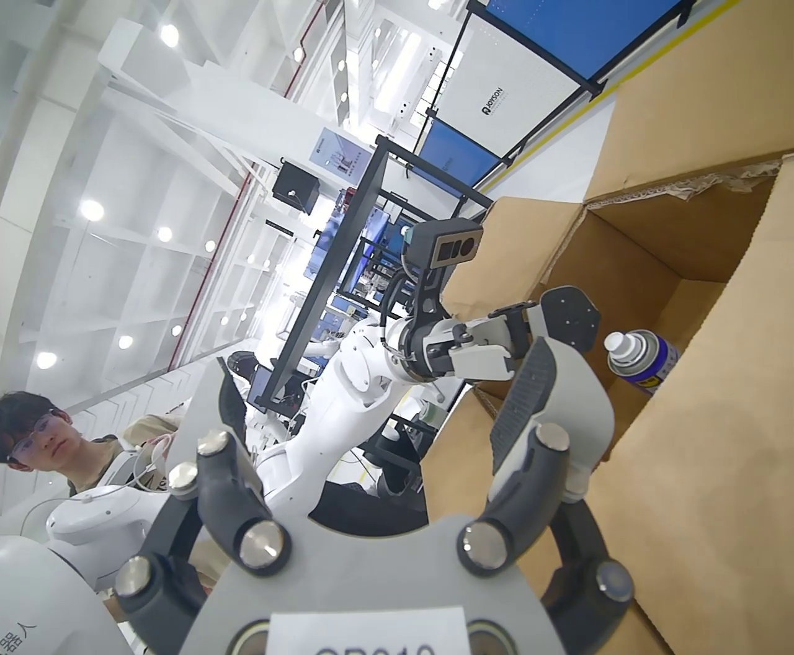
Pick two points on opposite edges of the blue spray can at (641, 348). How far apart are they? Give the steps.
Actual size ≈ 4.5 cm
Edge pixels: (622, 379), (653, 332)
Size in the image = √((653 − 622)² + (379 − 332)²) = 56 px
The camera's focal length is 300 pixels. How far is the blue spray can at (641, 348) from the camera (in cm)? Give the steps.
Depth = focal length × actual size / size in the image = 300 × 4.5 / 56 = 24.1 cm
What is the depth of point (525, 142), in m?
2.84
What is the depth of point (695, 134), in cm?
18.4
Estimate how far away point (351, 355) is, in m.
0.39
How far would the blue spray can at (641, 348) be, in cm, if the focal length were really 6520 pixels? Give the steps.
Depth = focal length × actual size / size in the image = 6520 × 4.5 / 56 = 523.9 cm
